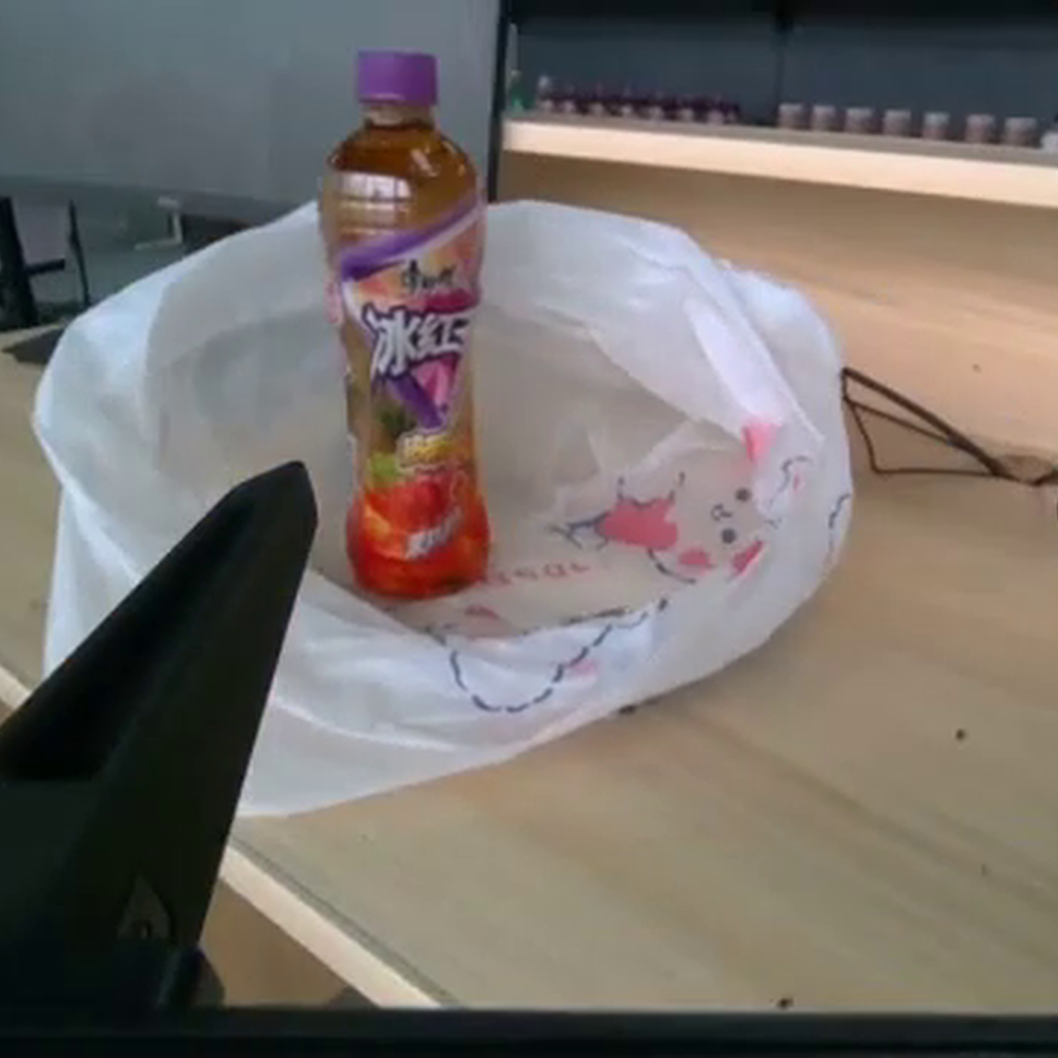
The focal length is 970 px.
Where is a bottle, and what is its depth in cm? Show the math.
Pixel: (407, 351)
Endpoints: (338, 325), (470, 323)
Apparent size = sqrt((470 - 338)**2 + (325 - 323)**2) = 132 px
Physical size ~ 5.1 cm
Distance = focal length * physical size / apparent size = 970 * 5.1 / 132 = 37.5 cm
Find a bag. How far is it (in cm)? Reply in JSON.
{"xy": [686, 324], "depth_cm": 46.4}
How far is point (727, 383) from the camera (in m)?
0.456
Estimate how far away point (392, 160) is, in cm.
35.2
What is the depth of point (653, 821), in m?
0.311
